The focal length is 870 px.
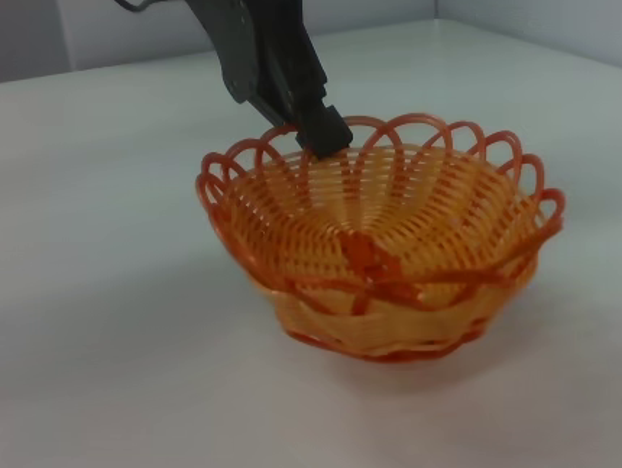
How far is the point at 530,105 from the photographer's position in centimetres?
63.8

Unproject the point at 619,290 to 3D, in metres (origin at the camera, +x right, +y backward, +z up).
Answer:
(0.135, -0.376, -0.025)

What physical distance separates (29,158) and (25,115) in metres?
0.116

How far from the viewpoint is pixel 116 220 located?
0.494 m

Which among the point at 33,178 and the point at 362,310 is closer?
the point at 362,310

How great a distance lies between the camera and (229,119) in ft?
2.168

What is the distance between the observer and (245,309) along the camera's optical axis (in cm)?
38.8

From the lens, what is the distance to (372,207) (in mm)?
406

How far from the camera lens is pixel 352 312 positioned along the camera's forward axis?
11.47 inches

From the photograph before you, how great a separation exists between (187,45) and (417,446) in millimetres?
664

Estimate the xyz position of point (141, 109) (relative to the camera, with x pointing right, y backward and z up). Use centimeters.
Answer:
(-13.4, -70.4, 9.8)

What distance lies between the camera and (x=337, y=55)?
829 mm

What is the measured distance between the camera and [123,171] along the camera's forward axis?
571 mm

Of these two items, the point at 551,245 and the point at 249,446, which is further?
the point at 551,245

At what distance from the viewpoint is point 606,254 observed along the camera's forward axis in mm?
407

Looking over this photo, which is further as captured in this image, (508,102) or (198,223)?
(508,102)

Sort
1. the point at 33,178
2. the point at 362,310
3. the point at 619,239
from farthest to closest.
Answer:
1. the point at 33,178
2. the point at 619,239
3. the point at 362,310

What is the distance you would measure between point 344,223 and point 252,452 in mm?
137

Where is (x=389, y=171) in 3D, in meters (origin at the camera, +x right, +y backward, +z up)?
(0.037, -0.407, 0.029)

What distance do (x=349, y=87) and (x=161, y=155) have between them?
0.195 meters

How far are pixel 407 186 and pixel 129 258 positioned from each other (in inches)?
5.76

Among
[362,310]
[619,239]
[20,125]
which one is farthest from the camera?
[20,125]

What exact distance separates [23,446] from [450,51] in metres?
0.604
